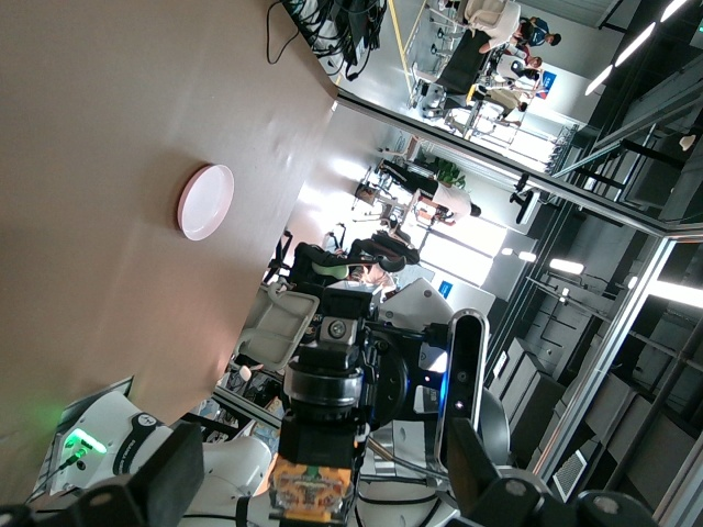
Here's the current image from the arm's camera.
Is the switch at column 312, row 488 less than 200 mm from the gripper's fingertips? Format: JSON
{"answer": true}
